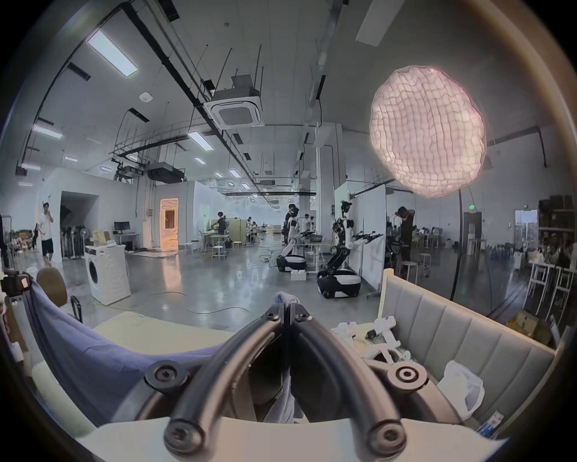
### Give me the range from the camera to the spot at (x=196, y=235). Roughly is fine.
about 21 ft

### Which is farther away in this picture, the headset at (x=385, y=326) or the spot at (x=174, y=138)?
the spot at (x=174, y=138)

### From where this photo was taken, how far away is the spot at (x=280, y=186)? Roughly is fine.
about 25 ft

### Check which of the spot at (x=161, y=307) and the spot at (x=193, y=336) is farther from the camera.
the spot at (x=161, y=307)

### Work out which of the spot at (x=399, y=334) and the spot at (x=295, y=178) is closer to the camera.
the spot at (x=399, y=334)

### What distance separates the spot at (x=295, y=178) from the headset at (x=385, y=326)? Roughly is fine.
about 25 ft

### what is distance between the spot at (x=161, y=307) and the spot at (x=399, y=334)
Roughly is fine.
about 9 ft

